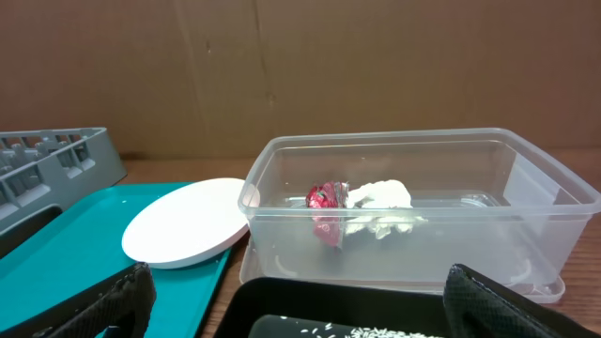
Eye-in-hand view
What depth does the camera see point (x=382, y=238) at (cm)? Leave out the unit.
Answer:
27.6
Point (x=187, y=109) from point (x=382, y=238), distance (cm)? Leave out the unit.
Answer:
50.7
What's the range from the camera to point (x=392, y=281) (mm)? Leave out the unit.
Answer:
301
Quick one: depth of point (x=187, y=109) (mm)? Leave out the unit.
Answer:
633
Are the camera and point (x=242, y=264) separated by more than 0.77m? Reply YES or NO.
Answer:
NO
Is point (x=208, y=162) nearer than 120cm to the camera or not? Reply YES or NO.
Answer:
YES
